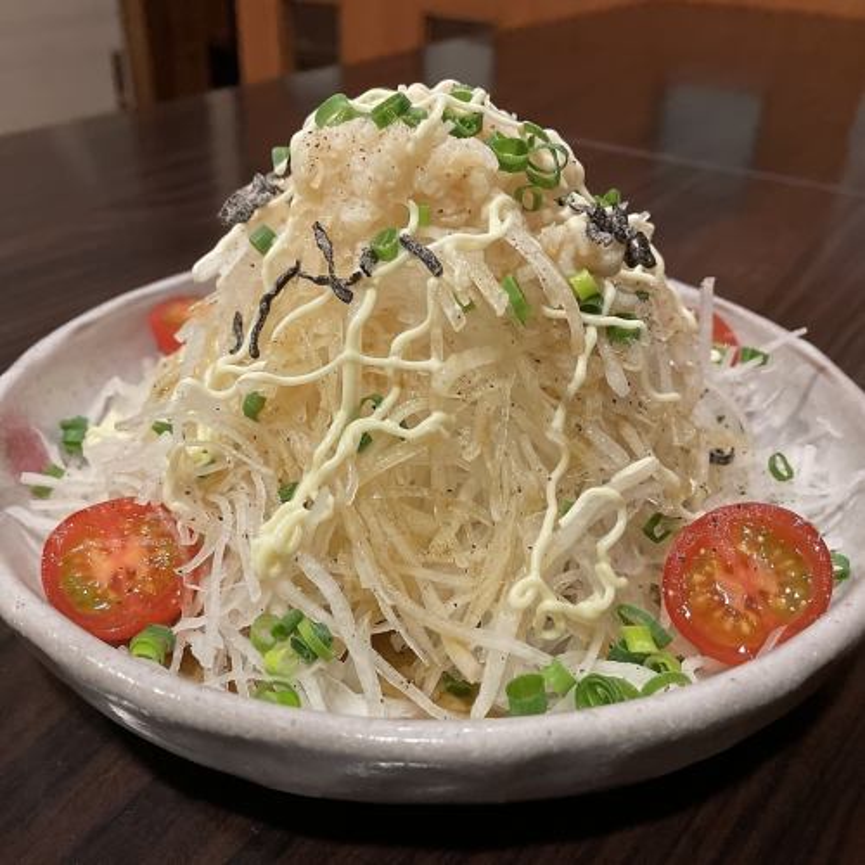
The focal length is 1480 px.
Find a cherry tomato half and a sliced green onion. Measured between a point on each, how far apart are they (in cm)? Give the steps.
Cherry tomato half: pixel (746, 578), depth ≈ 25.2 cm
Sliced green onion: pixel (602, 691), depth ≈ 23.0 cm
Offset in the image plane ≈ 3.1 cm
Depth offset = 25.2 − 23.0 = 2.2 cm
Total distance = √(offset in the image plane² + depth offset²) = √(3.1² + 2.2²) = 3.8 cm
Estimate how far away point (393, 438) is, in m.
0.25
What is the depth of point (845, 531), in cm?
27.6
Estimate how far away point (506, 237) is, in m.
0.25
